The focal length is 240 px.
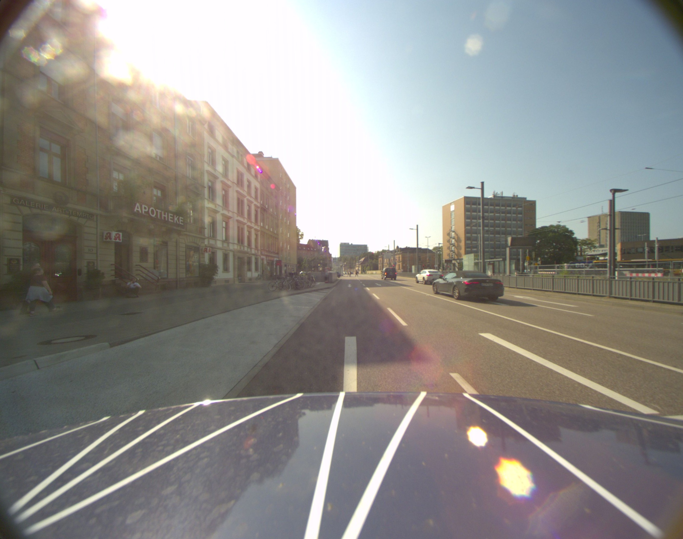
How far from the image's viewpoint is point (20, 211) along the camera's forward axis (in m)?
9.54

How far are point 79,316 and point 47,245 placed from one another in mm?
5000

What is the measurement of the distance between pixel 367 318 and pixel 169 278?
54.2ft

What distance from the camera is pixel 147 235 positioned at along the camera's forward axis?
51.5ft

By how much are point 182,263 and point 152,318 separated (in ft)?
41.1

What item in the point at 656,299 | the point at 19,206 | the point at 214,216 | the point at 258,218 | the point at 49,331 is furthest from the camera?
the point at 258,218

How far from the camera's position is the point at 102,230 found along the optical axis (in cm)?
1279

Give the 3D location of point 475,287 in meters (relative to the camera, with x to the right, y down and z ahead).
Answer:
(5.38, 0.61, 9.76)

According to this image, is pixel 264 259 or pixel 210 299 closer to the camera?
pixel 210 299

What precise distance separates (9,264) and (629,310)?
23603 mm

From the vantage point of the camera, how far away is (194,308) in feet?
33.1

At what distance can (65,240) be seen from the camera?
11.4m

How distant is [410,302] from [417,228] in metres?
31.1

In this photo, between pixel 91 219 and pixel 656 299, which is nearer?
pixel 656 299

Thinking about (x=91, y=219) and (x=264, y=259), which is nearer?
(x=91, y=219)

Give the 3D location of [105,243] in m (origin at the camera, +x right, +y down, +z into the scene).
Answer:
(-12.83, -1.55, 12.97)

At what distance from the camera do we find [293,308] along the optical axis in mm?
10544

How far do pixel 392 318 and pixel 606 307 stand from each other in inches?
365

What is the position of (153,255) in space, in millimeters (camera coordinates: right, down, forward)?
(-12773, -1117, 16167)

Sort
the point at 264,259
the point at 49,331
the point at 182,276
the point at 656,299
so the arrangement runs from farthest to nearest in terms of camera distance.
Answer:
1. the point at 264,259
2. the point at 182,276
3. the point at 656,299
4. the point at 49,331

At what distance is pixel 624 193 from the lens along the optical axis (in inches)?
396

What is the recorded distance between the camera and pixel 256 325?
23.8 feet

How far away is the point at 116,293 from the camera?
13849 mm
